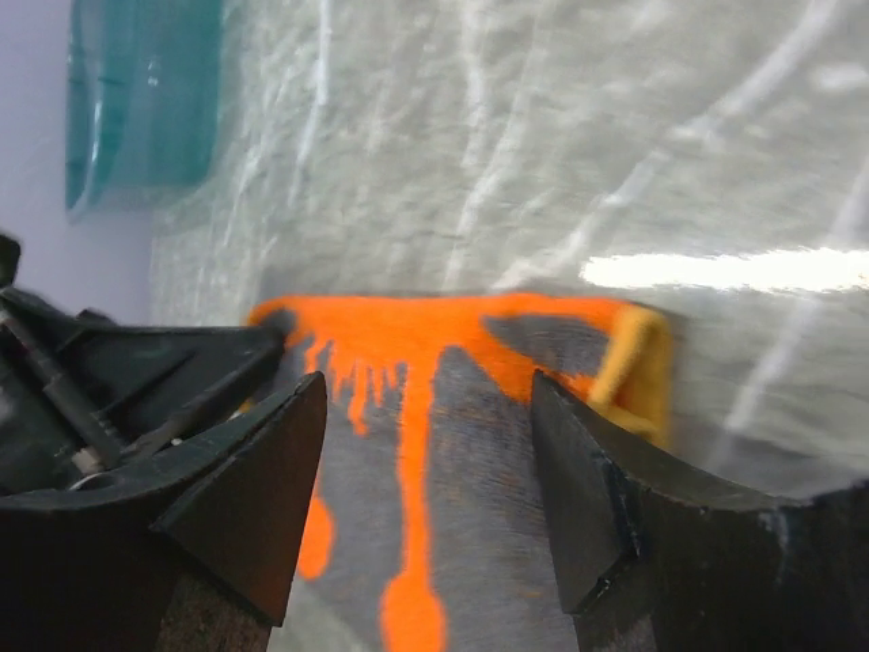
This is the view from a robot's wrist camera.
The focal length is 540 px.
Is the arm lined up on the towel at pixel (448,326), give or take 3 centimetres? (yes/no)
Yes
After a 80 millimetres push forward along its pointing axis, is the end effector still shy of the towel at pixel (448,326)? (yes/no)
No
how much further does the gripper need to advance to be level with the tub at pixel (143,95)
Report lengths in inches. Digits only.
10.9
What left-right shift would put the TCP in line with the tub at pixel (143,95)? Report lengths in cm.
left by 20.8
